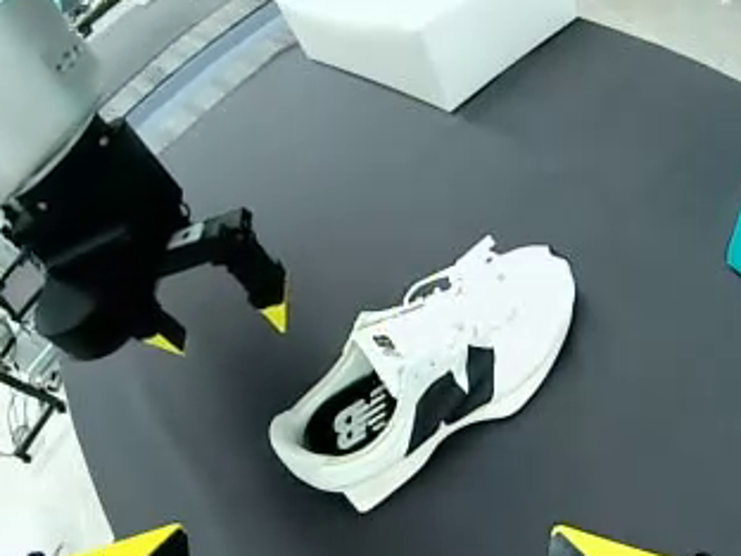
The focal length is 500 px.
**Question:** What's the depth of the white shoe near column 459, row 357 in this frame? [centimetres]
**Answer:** 36.7 centimetres

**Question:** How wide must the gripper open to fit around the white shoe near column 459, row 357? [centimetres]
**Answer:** 11.0 centimetres

